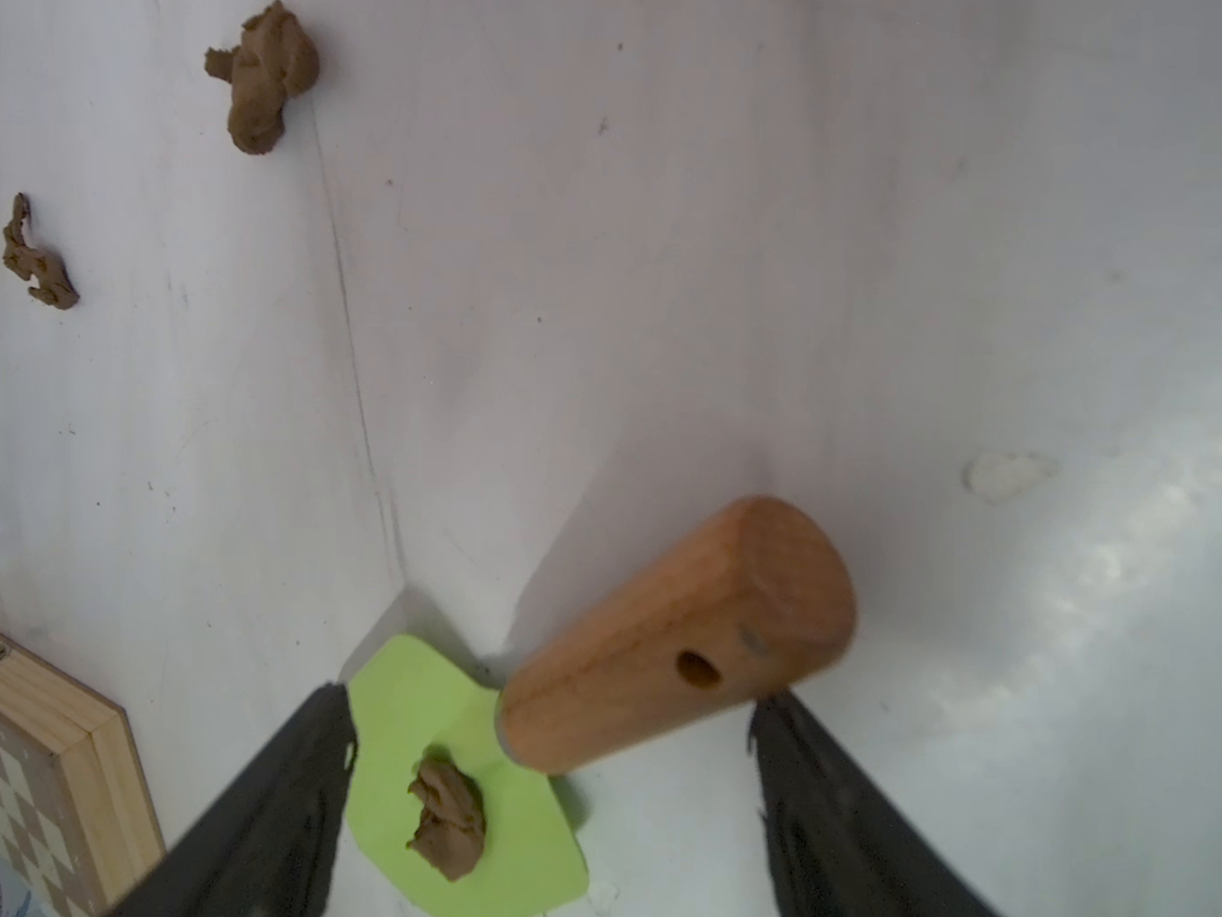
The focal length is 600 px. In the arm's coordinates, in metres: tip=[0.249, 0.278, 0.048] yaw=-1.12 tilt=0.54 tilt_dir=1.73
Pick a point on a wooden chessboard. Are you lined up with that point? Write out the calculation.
Wooden chessboard: pixel (30, 748)
Where the gripper would land: (578, 686)
Gap right in the image ≈ -0.261 m
Gap up in the image ≈ -0.146 m
Image right, in the arm's axes = (cos(yaw), sin(yaw)) = (cos(-1.12), sin(-1.12)) = (0.436, -0.900)
Image up, in the arm's axes = (-sin(yaw), cos(yaw)) = (0.900, 0.436)
Move = gap right * image right + gap up * image up = -0.261 * (0.436, -0.900) + (-0.146) * (0.900, 0.436) = (-0.245, 0.171) m
Target = tip + move = (0.249, 0.278) + (-0.245, 0.171) = (0.004, 0.449) m
Distance to move = sqrt((-0.245)^2 + 0.171^2) = 0.299 m
Lined up (within 0.02 m)? 0.299 >= 0.02, so no
